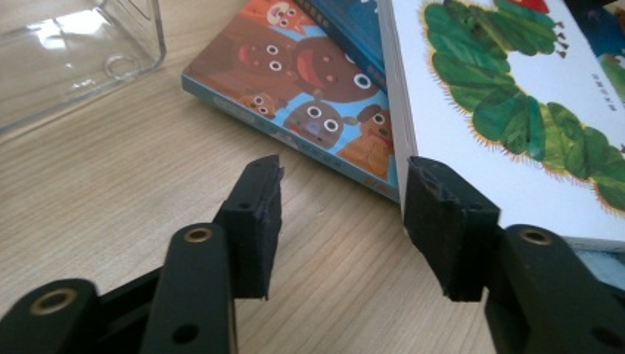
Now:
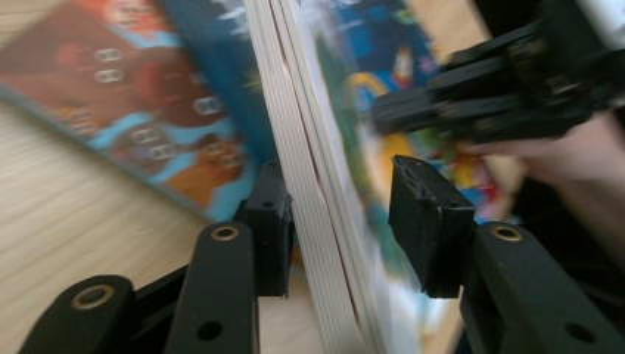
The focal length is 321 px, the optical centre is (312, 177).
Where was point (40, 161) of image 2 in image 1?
[228, 154]
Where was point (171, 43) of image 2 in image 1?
[320, 33]
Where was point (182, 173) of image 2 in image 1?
[355, 144]
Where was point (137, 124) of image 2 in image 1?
[306, 103]
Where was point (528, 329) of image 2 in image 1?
on the gripper
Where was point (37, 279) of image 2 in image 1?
hidden
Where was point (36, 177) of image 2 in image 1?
[226, 169]
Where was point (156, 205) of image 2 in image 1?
[330, 189]
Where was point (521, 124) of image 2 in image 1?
out of view
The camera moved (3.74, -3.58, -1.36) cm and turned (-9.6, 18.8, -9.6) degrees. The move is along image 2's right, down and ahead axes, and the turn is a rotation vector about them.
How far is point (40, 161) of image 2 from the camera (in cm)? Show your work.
Same point in image 1: (228, 154)
Lens distortion: small
Corrected for the turn = (228, 154) rotated by (9.6, -18.8, 9.6) degrees = (106, 64)
Parallax in y = 64 − 161 = -97 px
Pixels from centre = 64 − 177 = -113 px
Depth = (focal length × move down − pixels from centre × move ahead) / parallax = (321 × (-3.58) − (-113) × (-1.36)) / (-97) = (-1149.18 − 153.68) / (-97) = -1302.86 / (-97) = 13.4 cm
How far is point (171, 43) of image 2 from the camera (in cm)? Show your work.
Same point in image 1: (320, 33)
Lens distortion: small
Corrected for the turn = (320, 33) rotated by (9.6, -18.8, 9.6) degrees = (240, -50)
Parallax in y = -50 − 43 = -93 px
Pixels from centre = -50 − 177 = -227 px
Depth = (focal length × move down − pixels from centre × move ahead) / parallax = (321 × (-3.58) − (-227) × (-1.36)) / (-93) = (-1149.18 − 308.72) / (-93) = -1457.9 / (-93) = 15.7 cm
